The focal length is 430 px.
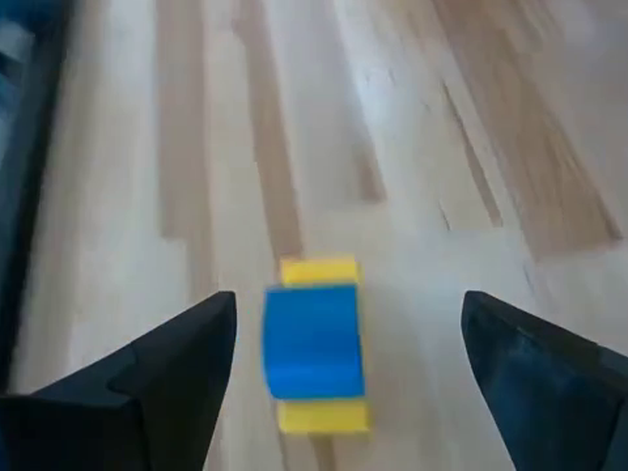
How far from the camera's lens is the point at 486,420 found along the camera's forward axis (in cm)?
15.2

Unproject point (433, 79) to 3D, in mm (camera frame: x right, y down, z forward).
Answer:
(64, -84, 227)

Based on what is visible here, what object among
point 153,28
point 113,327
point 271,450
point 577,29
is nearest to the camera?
point 271,450

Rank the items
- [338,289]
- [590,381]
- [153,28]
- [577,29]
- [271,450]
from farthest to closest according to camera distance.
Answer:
[153,28] → [577,29] → [271,450] → [338,289] → [590,381]

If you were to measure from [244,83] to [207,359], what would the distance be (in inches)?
7.94

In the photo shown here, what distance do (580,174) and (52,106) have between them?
0.30 metres

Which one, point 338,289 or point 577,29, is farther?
point 577,29

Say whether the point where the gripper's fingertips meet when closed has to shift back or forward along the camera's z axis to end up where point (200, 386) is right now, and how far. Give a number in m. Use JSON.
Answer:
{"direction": "back", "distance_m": 0.029}

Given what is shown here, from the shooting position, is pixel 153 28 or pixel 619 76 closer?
pixel 619 76

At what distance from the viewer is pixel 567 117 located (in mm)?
202

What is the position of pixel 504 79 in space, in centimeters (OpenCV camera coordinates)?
(9.9, -8.1, 21.9)

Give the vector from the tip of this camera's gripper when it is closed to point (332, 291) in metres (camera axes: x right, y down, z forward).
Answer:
(-0.004, -0.002, 0.027)

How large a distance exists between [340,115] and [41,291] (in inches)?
6.88

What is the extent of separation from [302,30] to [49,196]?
0.579ft

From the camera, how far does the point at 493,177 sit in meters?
0.20

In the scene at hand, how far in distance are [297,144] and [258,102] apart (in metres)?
0.04

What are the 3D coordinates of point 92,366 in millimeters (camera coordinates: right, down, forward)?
(-35, 21, 66)

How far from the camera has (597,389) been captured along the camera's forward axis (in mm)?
62

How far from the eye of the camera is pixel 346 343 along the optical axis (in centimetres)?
12.5

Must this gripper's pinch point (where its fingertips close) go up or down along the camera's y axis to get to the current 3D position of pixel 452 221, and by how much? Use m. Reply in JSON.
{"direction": "up", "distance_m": 0.026}

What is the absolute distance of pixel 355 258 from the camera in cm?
18.8

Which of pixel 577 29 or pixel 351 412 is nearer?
pixel 351 412

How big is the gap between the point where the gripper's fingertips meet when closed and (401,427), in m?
0.07

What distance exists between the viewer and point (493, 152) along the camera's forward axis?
20.1cm

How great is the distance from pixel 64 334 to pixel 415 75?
0.22m

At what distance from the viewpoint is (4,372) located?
18.7cm

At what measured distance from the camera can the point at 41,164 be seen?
0.796ft
